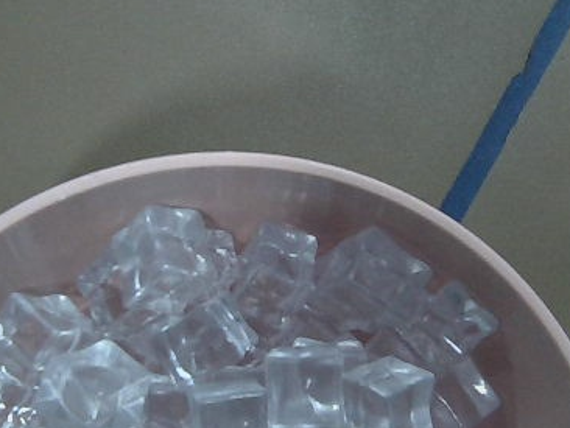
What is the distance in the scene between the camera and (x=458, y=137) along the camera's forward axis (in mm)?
277

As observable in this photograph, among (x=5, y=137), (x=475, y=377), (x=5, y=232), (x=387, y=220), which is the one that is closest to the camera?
(x=5, y=232)

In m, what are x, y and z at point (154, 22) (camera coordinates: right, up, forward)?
(-0.048, 0.070, 0.272)

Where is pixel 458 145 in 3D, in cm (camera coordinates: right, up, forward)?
(6.7, 2.6, 27.7)

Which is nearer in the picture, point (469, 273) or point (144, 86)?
point (469, 273)

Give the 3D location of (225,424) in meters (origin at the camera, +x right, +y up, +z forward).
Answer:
(-0.017, -0.061, 0.205)

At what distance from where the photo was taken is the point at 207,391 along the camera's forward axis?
0.680 ft

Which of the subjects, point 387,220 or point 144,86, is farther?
point 144,86

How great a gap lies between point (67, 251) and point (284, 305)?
66mm

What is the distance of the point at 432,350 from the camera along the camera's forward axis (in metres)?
0.211

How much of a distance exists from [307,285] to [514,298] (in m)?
0.064

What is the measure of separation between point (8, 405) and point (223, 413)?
0.207 ft

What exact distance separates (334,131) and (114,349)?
116mm

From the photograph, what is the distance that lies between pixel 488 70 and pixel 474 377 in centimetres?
12.3

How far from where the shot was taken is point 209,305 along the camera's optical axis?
0.209 m

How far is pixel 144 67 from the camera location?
27.1cm

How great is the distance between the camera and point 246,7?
0.274 metres

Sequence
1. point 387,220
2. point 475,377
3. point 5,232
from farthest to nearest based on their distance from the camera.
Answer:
1. point 475,377
2. point 387,220
3. point 5,232

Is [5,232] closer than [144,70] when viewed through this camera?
Yes

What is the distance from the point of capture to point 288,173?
0.177 metres

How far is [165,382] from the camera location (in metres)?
0.218

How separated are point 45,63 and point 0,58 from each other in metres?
0.016

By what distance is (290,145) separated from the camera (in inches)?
10.75
